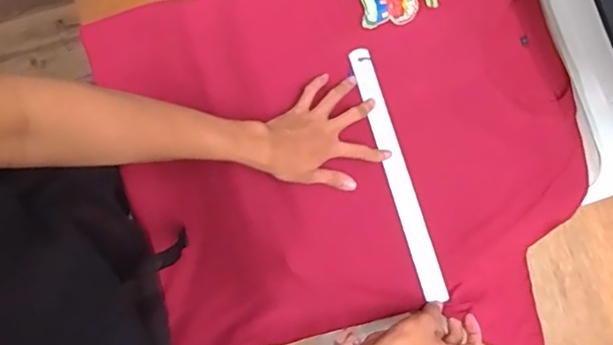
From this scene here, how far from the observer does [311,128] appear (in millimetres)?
630

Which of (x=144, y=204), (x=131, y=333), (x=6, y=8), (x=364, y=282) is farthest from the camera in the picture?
(x=6, y=8)

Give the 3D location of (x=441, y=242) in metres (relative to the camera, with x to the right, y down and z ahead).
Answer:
(0.167, 0.086, 0.660)

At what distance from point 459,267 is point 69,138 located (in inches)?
18.54

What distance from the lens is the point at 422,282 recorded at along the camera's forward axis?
0.656m

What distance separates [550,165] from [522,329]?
0.766 feet

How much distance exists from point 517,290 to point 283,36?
1.530ft

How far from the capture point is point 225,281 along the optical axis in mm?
711

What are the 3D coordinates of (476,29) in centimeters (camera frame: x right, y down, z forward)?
(22.1, -18.6, 69.3)

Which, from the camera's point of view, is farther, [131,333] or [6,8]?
[6,8]

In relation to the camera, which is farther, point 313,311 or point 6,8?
point 6,8

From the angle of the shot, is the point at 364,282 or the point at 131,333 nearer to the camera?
the point at 131,333

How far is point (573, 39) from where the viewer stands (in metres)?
0.703

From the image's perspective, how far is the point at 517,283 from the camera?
727 mm

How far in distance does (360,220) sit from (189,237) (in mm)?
232

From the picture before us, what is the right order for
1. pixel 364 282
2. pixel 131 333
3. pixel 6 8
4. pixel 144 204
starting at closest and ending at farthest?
pixel 131 333
pixel 364 282
pixel 144 204
pixel 6 8

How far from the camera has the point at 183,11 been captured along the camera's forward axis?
738mm

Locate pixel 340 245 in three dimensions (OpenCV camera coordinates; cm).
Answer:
(4.3, 9.1, 67.1)

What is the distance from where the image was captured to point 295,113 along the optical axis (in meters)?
0.639

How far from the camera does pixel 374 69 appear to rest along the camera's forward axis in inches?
27.16

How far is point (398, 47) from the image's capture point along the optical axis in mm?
692

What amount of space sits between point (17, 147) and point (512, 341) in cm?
64.9

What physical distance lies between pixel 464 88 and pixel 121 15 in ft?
1.613
